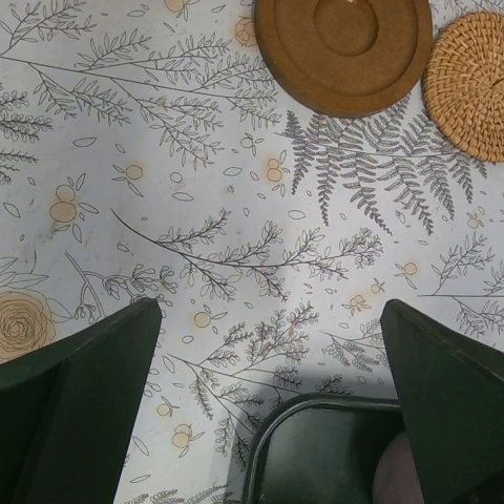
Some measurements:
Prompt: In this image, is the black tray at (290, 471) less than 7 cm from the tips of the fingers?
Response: no

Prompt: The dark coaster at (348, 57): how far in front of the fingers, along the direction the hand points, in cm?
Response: 16.4 cm

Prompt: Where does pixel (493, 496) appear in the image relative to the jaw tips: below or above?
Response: below

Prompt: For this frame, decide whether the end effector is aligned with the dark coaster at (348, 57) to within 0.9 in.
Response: no

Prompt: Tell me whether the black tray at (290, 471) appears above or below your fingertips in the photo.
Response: below

